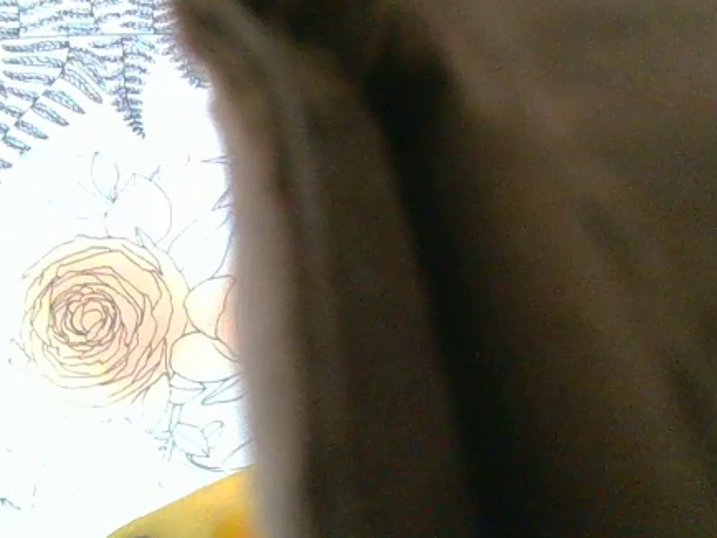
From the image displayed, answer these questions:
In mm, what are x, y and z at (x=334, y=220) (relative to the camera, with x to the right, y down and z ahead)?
(-5, -10, 136)

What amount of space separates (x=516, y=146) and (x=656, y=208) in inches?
1.37

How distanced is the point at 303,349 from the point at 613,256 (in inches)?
2.80

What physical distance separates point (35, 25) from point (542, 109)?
0.128 m

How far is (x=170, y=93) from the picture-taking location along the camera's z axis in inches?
6.21

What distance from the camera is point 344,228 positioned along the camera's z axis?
0.136m

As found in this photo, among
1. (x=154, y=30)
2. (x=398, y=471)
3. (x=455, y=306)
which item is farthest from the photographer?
(x=154, y=30)

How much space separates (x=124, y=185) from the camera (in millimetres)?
152

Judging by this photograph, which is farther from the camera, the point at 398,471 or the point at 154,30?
the point at 154,30

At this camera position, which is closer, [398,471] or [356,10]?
[398,471]

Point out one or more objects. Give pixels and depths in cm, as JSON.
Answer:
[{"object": "pale floral cloth", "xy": [28, 160], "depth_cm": 15.2}]

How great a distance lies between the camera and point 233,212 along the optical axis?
5.89 inches

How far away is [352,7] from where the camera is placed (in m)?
0.154

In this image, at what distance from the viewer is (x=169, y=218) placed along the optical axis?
15.1 cm

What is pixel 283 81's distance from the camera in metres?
0.143

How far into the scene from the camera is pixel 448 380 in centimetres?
13.3

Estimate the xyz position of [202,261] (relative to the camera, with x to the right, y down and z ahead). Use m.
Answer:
(-0.036, -0.002, 0.150)

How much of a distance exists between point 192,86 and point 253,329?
65mm
